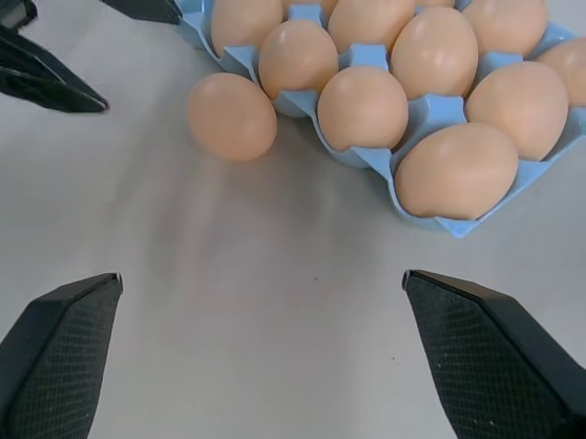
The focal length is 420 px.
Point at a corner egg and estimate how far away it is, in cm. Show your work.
Position in the image: (521, 99)
Edge pixels: (486, 77), (562, 132)
Size in the image = sqrt((562 - 486)^2 + (132 - 77)^2) = 94 px
Real size ≈ 4.0 cm
Depth = focal length * real size / size in the image = 420 * 4.0 / 94 = 17.9 cm
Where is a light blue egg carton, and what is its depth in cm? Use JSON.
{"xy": [433, 112], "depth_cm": 18.9}
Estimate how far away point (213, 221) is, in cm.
19.9
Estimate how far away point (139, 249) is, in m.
0.194
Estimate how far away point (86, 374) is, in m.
0.079
